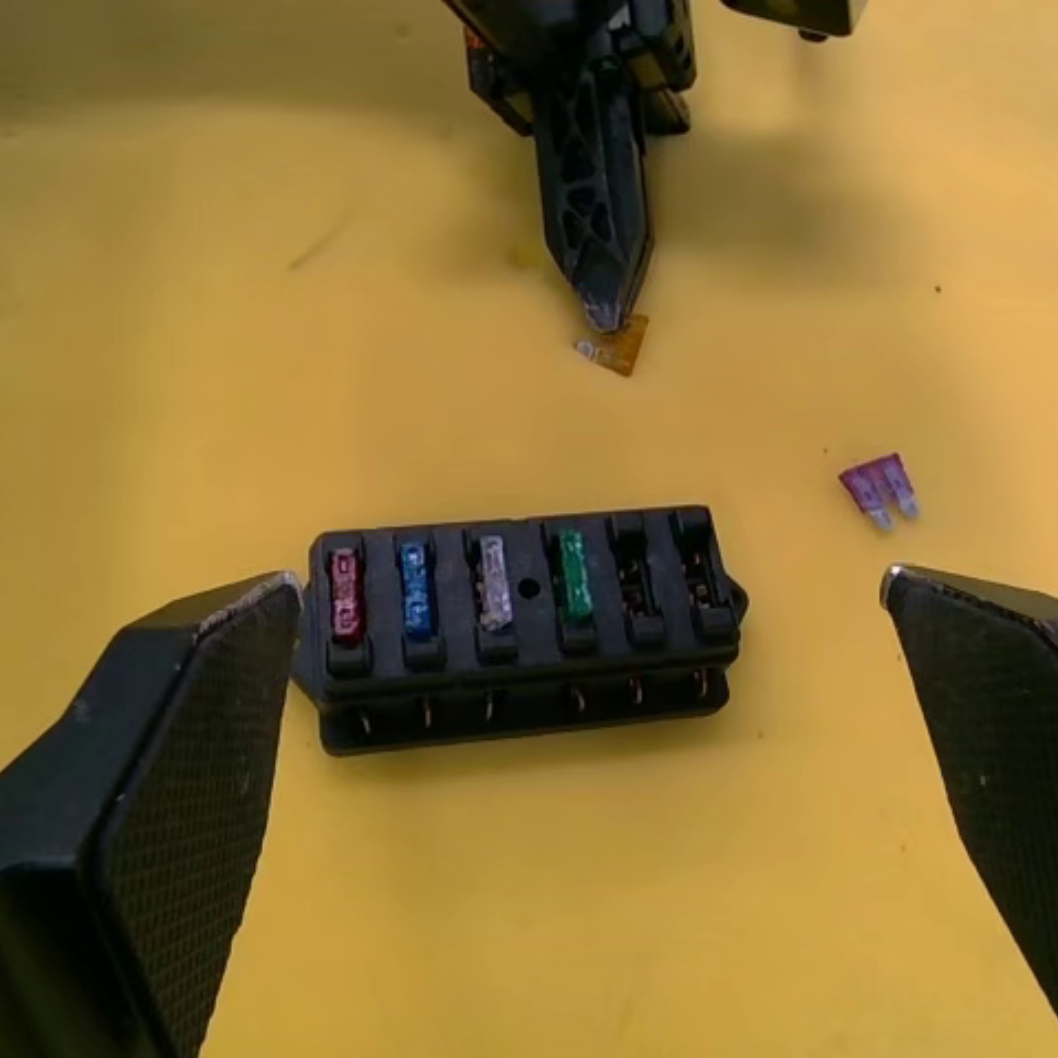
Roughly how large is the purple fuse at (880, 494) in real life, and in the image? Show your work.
True span ≈ 1.8 cm
Opposite edges: (868, 462), (892, 523)
Span in the image = √((892 − 868)² + (523 − 462)²) = 66 px
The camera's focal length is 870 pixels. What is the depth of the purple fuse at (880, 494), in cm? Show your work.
Depth = focal length × true span ÷ span in the image = 870 × 1.8 ÷ 66 = 23.7 cm
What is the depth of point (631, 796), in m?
0.193
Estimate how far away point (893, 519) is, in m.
0.233
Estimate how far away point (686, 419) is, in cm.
23.9
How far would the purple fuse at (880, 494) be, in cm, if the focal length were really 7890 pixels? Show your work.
Depth = focal length × true span ÷ span in the image = 7890 × 1.8 ÷ 66 = 215.2 cm
